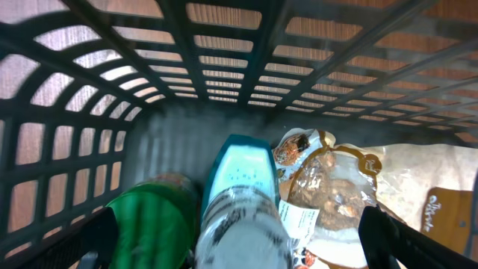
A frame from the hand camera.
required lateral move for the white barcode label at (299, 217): right
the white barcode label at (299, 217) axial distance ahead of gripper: 0.098m
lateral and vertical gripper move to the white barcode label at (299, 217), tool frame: 0.057m to the right, 0.096m down
